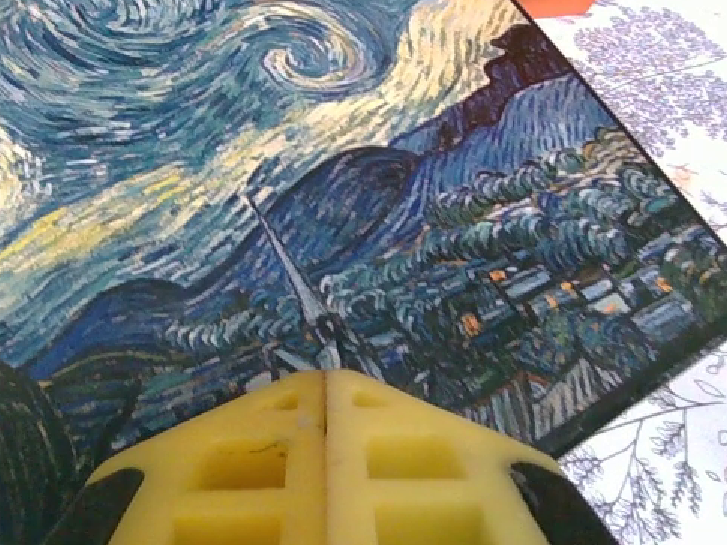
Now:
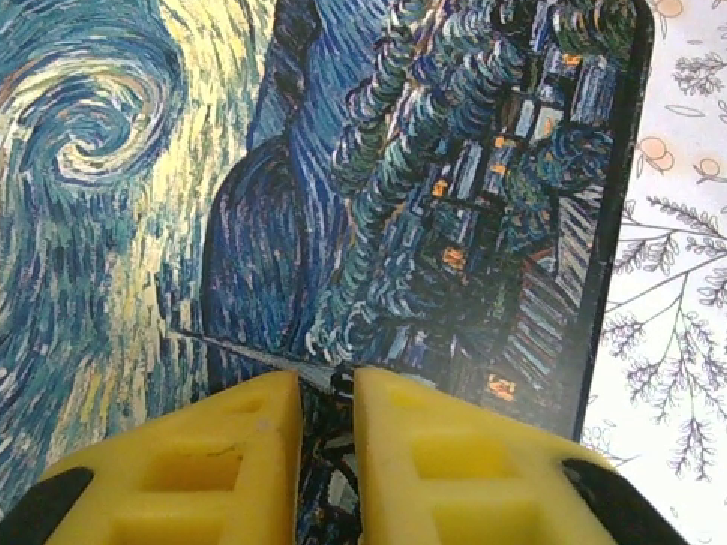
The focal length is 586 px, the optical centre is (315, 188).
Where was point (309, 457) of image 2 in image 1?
moved
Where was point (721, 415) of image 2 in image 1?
out of view
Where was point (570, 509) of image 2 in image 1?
on the gripper
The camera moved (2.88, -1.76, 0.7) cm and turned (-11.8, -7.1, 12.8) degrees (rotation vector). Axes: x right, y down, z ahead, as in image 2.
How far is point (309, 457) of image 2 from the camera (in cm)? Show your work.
Same point in image 1: it moved, so can't triangulate
Estimated depth: about 9.3 cm
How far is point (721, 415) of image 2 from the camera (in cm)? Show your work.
Same point in image 1: out of view, so can't triangulate
Estimated depth: about 17.6 cm
